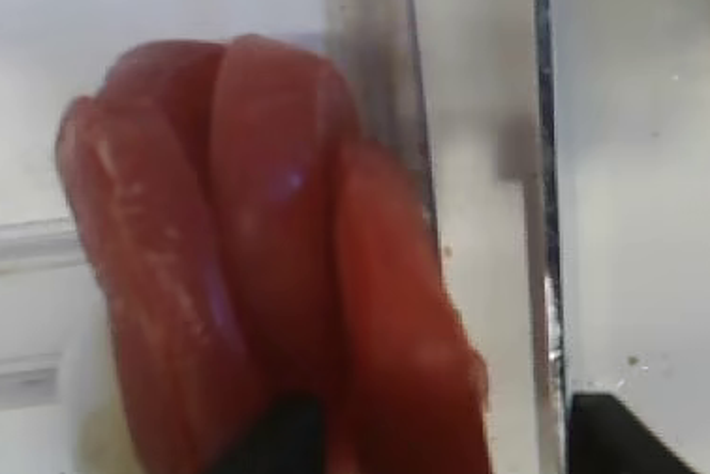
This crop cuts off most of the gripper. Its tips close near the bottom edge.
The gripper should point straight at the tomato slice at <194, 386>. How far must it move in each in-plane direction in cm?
3.3 cm to the left / 1.0 cm up
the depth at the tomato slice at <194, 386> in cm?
12.0 cm
